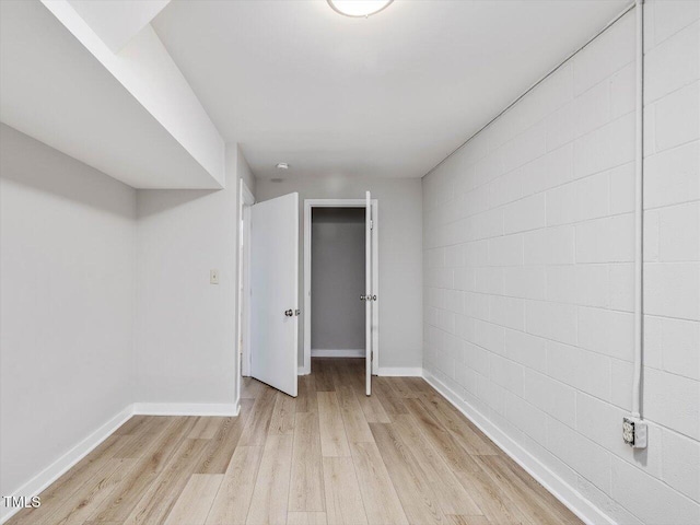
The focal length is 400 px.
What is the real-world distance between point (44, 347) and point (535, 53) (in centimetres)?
303

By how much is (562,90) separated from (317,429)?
2.71m

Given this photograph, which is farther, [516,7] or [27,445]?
[27,445]

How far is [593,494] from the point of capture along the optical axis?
1.87 metres

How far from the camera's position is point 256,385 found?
13.6 ft

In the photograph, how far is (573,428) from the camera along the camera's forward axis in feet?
6.56

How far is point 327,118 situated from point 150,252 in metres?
1.85

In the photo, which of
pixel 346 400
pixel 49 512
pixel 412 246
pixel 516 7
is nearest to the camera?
pixel 516 7

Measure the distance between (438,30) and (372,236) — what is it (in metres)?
2.90

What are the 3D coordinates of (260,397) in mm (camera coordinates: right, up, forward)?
(-838, -1270, 3754)

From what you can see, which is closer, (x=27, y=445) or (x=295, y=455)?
(x=27, y=445)

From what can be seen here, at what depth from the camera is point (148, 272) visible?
3348 mm

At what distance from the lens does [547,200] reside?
2.21 m

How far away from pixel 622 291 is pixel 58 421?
3.01 meters

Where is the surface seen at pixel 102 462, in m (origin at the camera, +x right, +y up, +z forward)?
(-1.53, -1.23, 2.47)

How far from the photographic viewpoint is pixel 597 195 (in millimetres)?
1828

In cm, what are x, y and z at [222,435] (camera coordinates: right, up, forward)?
(-92, -125, 288)

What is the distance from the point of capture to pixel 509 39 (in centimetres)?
188

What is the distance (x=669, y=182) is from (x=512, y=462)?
6.08 feet

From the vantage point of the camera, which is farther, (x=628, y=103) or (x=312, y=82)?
(x=312, y=82)

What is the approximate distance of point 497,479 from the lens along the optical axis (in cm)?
228

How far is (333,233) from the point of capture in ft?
19.3

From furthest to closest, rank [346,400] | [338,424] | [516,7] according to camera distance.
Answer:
[346,400] → [338,424] → [516,7]
